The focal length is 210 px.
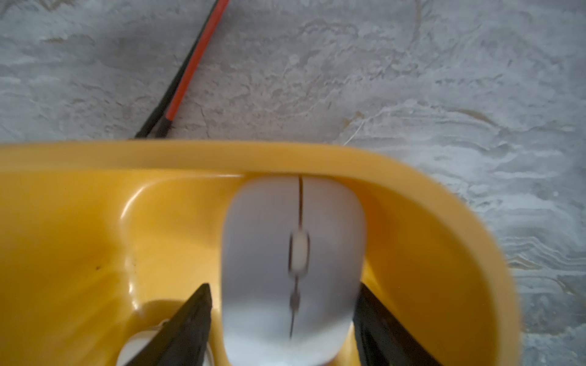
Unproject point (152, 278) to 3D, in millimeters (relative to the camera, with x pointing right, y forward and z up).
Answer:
(-80, 124, -57)

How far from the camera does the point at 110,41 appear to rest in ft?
0.334

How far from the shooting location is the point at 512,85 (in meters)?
0.102

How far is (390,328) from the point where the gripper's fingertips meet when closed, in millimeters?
45

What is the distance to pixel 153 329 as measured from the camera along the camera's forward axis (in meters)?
0.125

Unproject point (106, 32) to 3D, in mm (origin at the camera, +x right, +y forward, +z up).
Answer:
(-88, 101, 68)

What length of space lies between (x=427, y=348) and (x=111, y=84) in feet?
0.590

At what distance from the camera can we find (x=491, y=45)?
0.324 ft

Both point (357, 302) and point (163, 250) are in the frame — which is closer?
point (357, 302)

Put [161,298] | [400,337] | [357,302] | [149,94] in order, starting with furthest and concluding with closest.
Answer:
[161,298]
[149,94]
[357,302]
[400,337]

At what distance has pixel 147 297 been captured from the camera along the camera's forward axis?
0.126m

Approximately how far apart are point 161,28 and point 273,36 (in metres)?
0.055

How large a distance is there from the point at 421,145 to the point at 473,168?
3.1 cm

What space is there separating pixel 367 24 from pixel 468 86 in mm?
58

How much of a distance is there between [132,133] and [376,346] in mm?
146

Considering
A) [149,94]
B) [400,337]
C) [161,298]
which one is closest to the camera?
[400,337]

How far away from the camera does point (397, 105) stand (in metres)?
0.104

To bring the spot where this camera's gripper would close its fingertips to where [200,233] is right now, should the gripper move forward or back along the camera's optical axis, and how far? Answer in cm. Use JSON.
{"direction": "forward", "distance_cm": 2.3}

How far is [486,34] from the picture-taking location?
9.8cm

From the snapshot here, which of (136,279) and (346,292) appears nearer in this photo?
(346,292)

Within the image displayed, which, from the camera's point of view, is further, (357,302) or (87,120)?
(87,120)

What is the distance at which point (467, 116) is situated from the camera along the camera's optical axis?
10.4cm

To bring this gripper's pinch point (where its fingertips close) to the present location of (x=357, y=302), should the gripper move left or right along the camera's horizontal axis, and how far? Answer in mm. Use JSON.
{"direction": "right", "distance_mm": 30}

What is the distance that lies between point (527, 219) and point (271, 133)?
0.148 metres

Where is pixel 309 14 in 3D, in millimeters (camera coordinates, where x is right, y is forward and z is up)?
(12, 98, 74)

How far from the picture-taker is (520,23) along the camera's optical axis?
97 millimetres

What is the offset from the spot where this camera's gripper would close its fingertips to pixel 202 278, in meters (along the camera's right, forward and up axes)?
(-0.050, 0.029, -0.005)
